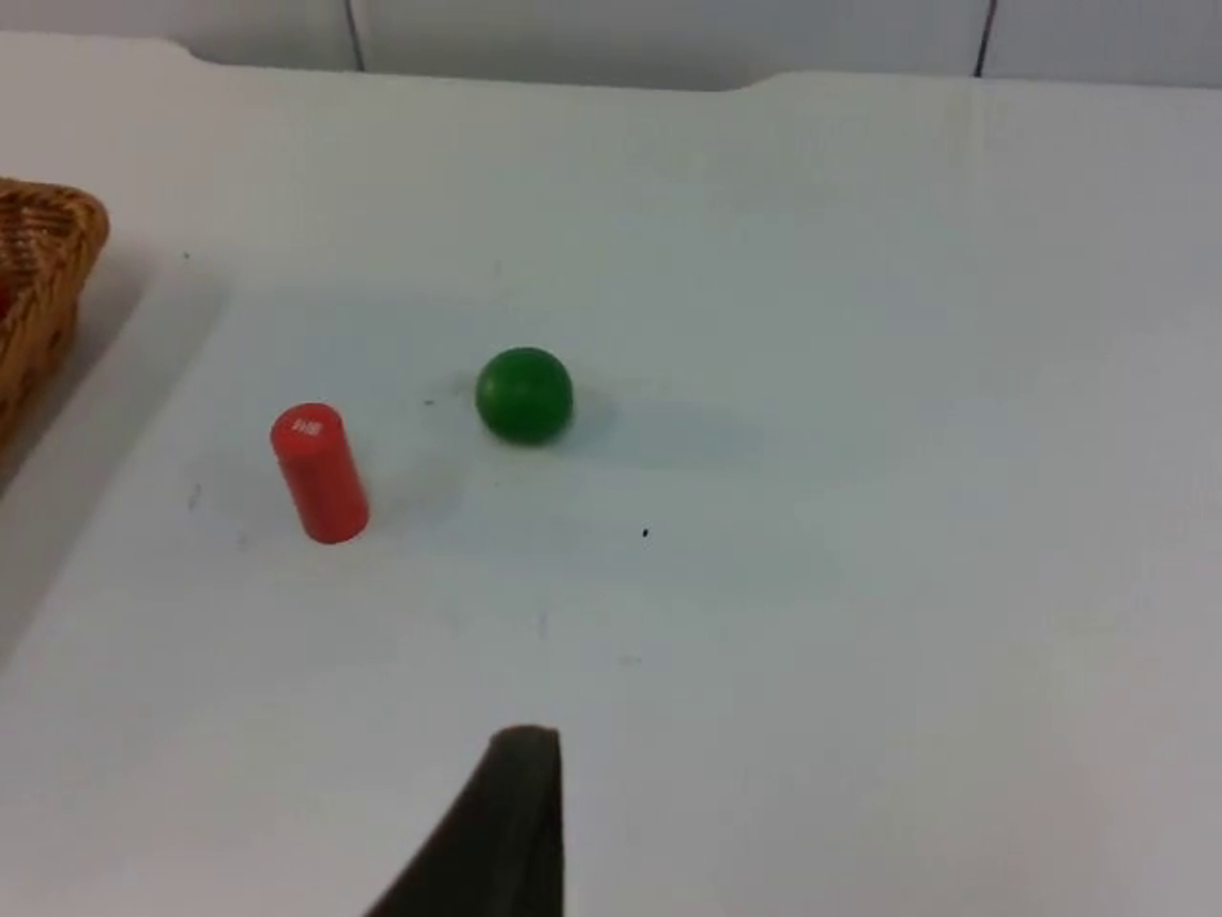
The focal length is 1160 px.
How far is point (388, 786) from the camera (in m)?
0.427
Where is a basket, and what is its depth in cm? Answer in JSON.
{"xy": [52, 228], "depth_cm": 57.3}
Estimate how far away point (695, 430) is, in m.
0.535
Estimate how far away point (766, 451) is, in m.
0.525
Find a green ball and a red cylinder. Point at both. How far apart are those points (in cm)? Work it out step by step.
Green ball: at (524, 390), depth ≈ 51.0 cm
Red cylinder: at (312, 449), depth ≈ 45.9 cm
Offset in the image plane ≈ 8.4 cm
Depth offset = 51.0 − 45.9 = 5.1 cm
Total distance = √(offset in the image plane² + depth offset²) = √(8.4² + 5.1²) = 9.8 cm
